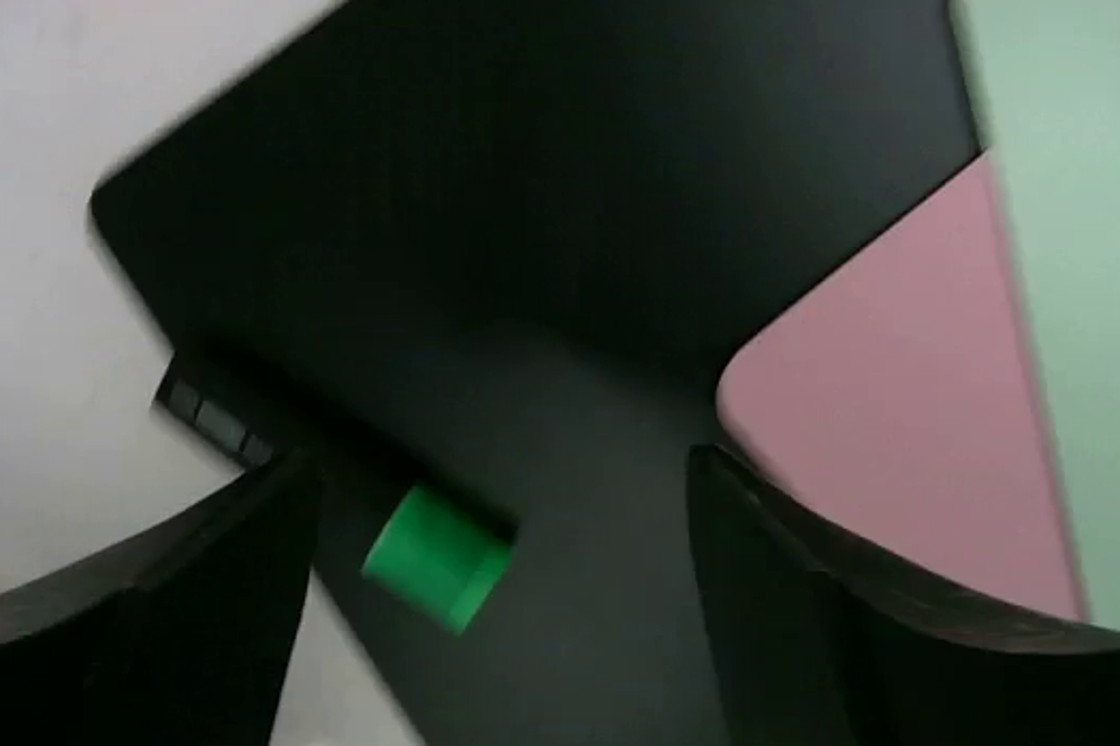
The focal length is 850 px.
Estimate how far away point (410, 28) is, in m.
0.205
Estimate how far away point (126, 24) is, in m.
0.217
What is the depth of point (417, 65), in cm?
20.7
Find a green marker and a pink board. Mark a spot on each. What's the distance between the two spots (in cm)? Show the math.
Green marker: pixel (442, 557), depth ~ 22.0 cm
Pink board: pixel (890, 393), depth ~ 20.5 cm
Gap across the image ~ 11.9 cm
Depth gap = 22.0 - 20.5 = 1.5 cm
Straight-line distance = sqrt(gap across the image**2 + depth gap**2) = sqrt(11.9**2 + 1.5**2) = 12.0 cm
